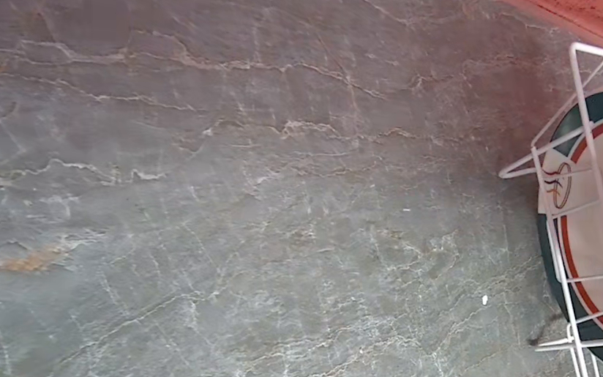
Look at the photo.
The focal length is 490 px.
<question>Compare the depth of the point at (555, 263) and the point at (20, 195); which is closer to the camera?
A) the point at (20, 195) B) the point at (555, 263)</question>
<answer>A)</answer>
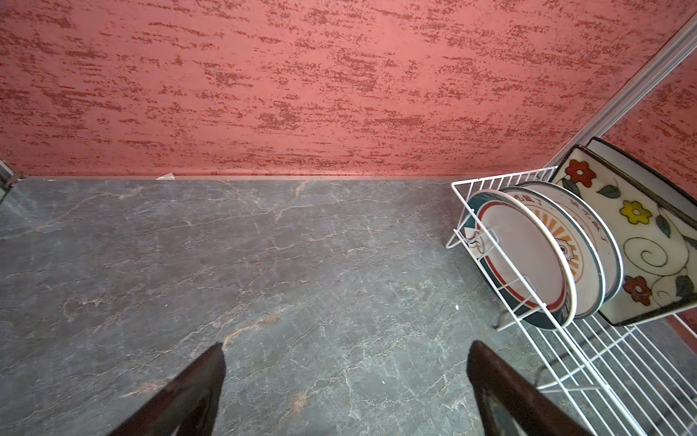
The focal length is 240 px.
<question>Compare the depth of the point at (561, 56) and the point at (151, 247); which is closer to the camera?
A) the point at (561, 56) B) the point at (151, 247)</question>
<answer>B)</answer>
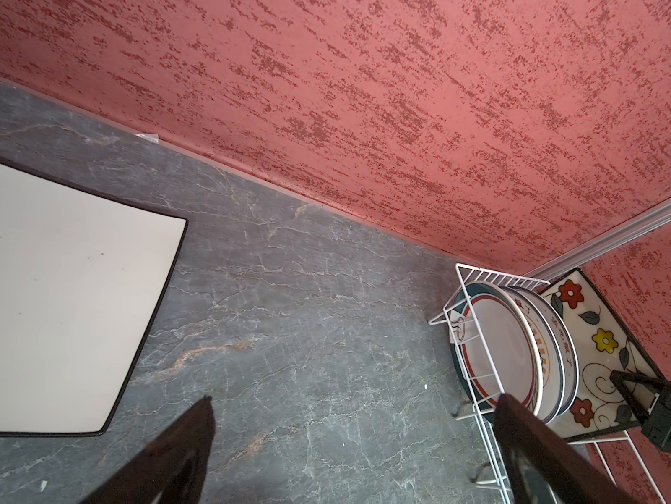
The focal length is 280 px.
<question>Compare the depth of the point at (646, 372) and the point at (602, 126); which is closer to the camera?
A) the point at (646, 372) B) the point at (602, 126)</question>
<answer>A)</answer>
